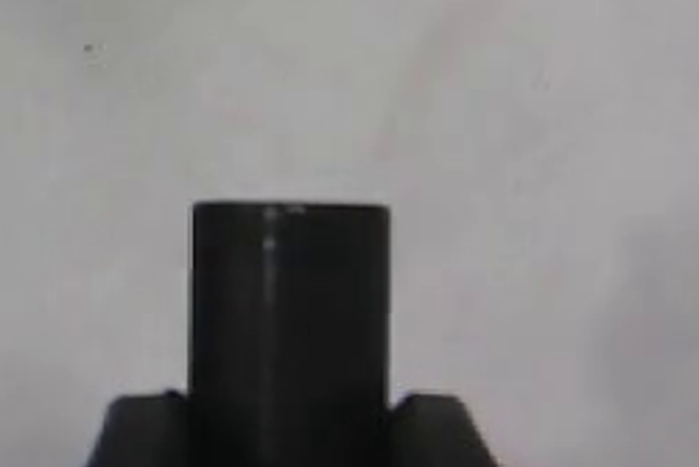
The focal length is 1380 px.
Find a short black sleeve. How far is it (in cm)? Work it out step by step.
Location: (289, 303)
Endpoints: (188, 412), (387, 412)
Size in the image = 387 − 188 = 199 px
True size ≈ 1.6 cm
Distance = focal length × true size / size in the image = 1380 × 1.6 / 199 = 11.1 cm
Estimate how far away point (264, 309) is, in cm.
11.3
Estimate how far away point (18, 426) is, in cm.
31.9
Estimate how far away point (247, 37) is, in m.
0.329
